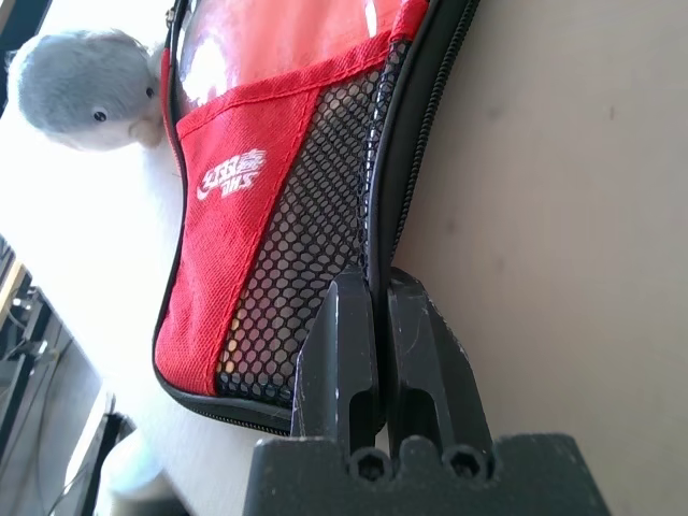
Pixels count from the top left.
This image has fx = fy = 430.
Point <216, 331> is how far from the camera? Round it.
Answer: ~0.13 metres.
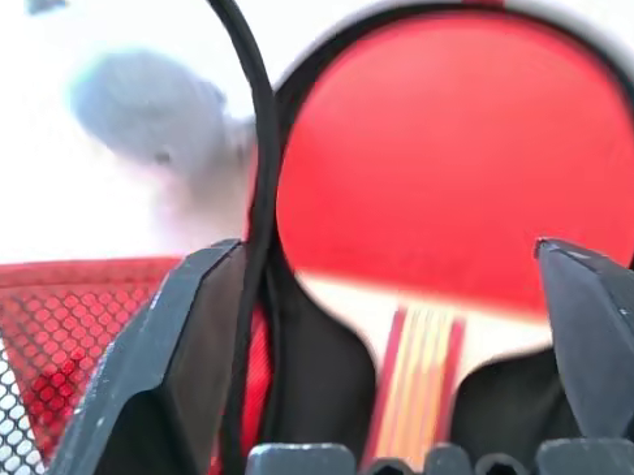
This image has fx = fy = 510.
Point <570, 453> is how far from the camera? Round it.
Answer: ~0.06 metres.
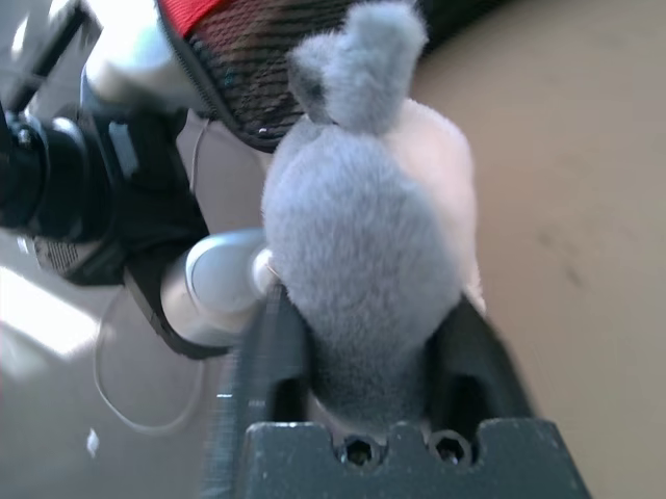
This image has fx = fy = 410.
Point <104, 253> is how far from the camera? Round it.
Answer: ~0.27 metres.
